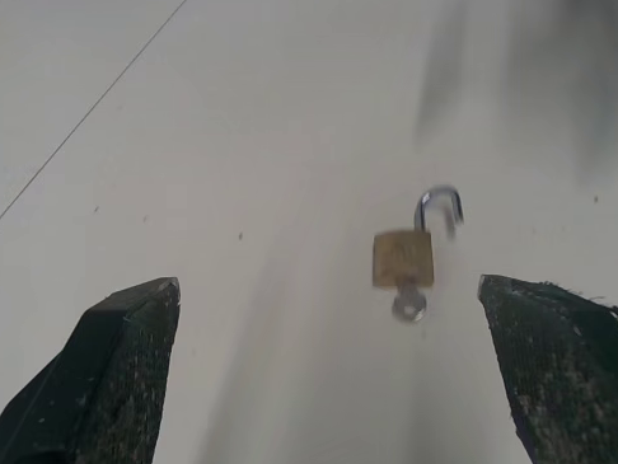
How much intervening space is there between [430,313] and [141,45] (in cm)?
32.9

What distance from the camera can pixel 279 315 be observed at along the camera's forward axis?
206 mm

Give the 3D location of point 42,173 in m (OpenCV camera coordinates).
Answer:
(-0.169, -0.037, 0.311)

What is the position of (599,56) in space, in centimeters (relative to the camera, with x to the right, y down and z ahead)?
(15.4, -9.3, 27.1)

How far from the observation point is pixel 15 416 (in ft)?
0.19

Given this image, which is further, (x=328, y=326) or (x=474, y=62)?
(x=474, y=62)

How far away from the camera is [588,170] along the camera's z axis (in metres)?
0.22

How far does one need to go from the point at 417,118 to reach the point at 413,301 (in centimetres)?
11.2

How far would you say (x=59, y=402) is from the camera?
6.0 cm

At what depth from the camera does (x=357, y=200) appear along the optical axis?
236 millimetres

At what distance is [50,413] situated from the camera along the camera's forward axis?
0.06 m

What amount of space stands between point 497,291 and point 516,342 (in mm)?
12

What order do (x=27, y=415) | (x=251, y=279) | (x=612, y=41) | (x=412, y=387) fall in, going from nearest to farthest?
(x=27, y=415) < (x=412, y=387) < (x=251, y=279) < (x=612, y=41)

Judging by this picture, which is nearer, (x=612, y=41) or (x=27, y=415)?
(x=27, y=415)

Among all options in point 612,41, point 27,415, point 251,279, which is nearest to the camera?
point 27,415

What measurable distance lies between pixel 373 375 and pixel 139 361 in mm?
121

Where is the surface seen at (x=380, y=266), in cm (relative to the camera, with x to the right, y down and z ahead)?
(3.0, 1.4, 20.9)

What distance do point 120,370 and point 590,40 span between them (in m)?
0.31

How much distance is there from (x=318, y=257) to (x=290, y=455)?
8.4cm

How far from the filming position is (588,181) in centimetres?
22.0

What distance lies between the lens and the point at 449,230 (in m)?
0.21

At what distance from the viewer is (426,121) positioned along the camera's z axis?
0.26 m

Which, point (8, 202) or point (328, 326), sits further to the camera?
point (8, 202)
